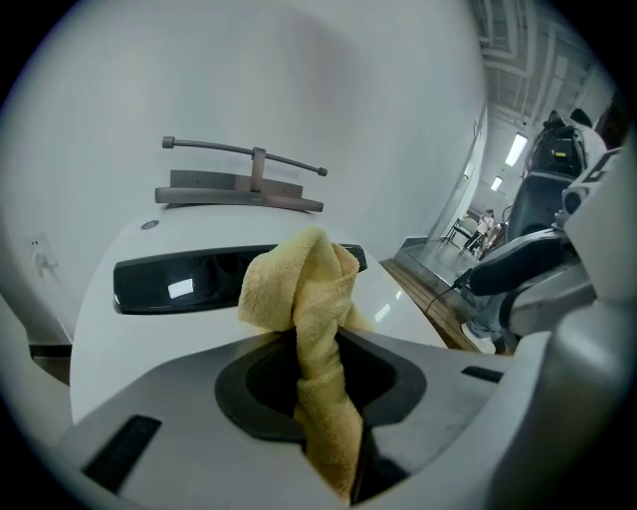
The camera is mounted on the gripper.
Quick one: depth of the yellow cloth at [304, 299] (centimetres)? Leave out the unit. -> 8.5
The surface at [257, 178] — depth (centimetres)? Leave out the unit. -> 21.6
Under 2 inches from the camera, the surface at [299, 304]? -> no
